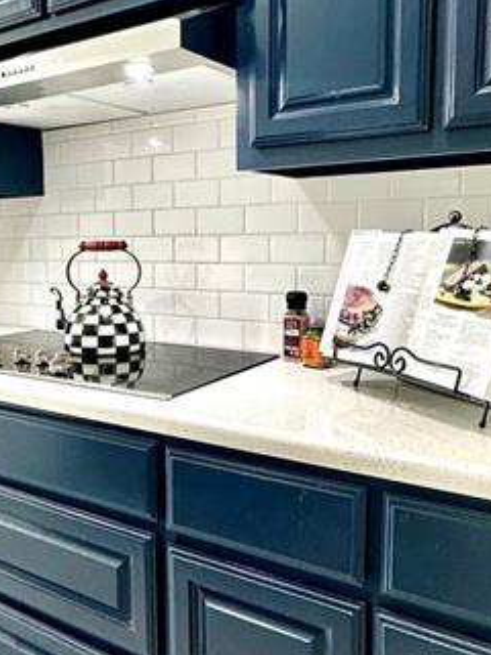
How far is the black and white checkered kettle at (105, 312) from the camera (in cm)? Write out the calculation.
Edge pixels: (93, 240), (104, 383)
Real span ≈ 40.4 cm
Span in the image = √((104 - 93)² + (383 - 240)²) = 143 px
Focal length ≈ 620 px
Depth = focal length × real span / span in the image = 620 × 40.4 / 143 = 175.2 cm
